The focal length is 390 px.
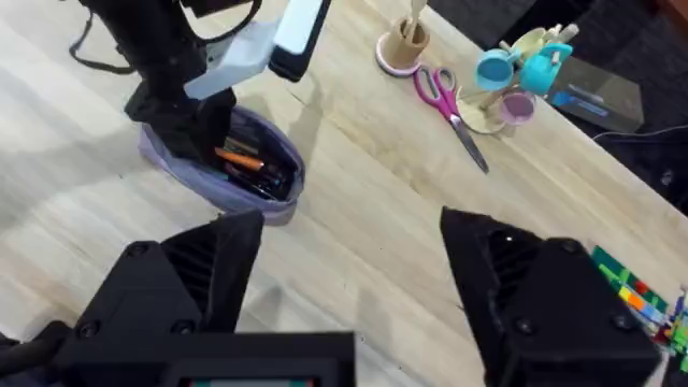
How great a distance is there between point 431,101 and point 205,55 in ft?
1.322

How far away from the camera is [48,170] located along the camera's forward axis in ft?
1.588

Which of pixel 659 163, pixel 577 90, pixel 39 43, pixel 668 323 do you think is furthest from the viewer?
pixel 659 163

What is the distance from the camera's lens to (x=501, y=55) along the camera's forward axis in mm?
571

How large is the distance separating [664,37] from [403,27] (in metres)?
2.438

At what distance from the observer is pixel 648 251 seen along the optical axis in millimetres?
692

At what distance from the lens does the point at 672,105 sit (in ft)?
6.835

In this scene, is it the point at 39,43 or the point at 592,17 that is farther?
the point at 592,17

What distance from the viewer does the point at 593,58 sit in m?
2.035

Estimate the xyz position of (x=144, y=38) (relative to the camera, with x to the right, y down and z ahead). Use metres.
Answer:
(-0.157, -0.116, 0.303)

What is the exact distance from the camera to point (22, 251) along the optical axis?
455mm

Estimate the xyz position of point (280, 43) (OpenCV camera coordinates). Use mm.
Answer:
(-52, -109, 297)

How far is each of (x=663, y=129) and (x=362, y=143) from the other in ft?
7.011

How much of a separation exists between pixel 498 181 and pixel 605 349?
1.907 ft

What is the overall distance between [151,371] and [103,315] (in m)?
0.028

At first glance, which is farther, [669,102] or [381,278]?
[669,102]

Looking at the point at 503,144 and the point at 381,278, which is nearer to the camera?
the point at 381,278

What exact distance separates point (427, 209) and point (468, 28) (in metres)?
1.558

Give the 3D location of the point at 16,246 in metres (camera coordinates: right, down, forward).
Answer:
(-0.383, 0.068, 0.454)

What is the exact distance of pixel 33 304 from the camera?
0.444 meters

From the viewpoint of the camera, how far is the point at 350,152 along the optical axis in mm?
596

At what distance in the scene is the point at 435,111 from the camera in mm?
656

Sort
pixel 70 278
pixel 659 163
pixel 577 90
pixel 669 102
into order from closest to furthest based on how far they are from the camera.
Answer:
pixel 70 278, pixel 577 90, pixel 659 163, pixel 669 102
